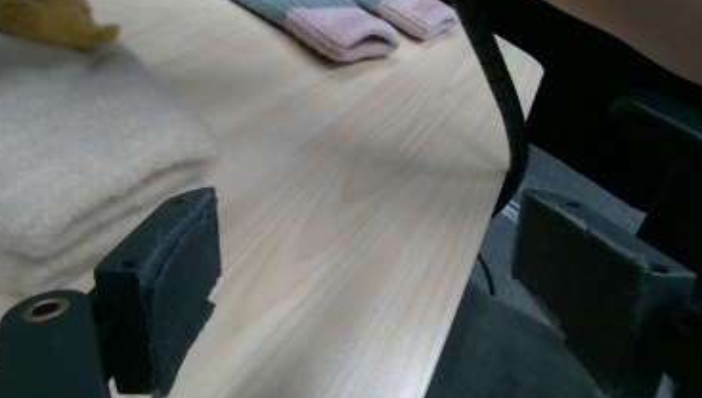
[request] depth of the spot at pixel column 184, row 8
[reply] 0.260m
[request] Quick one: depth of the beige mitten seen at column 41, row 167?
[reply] 0.132m
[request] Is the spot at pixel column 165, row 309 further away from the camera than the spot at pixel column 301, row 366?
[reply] No
